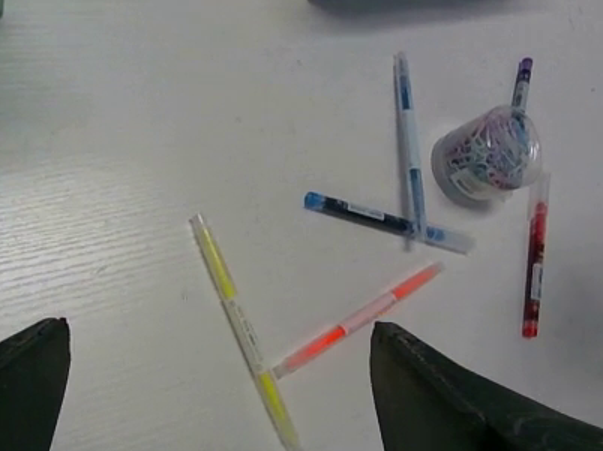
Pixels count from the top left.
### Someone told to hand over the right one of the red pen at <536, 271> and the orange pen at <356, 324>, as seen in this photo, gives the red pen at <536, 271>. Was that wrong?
No

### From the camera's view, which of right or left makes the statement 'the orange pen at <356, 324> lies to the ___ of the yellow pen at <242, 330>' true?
Right

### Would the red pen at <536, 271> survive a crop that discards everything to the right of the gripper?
No

